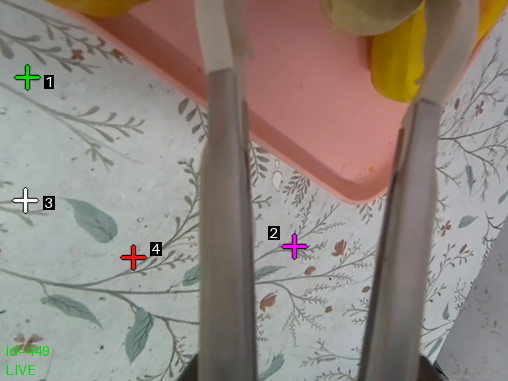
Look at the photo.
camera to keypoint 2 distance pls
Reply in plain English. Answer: 0.247 metres, roughly.
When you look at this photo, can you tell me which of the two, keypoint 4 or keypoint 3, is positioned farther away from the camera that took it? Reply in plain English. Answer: It's keypoint 4.
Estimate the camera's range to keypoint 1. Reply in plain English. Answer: It's about 0.143 metres away.
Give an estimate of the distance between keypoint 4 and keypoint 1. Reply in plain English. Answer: Just about 0.084 metres.
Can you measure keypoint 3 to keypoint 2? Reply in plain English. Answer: The distance is about 0.140 metres.
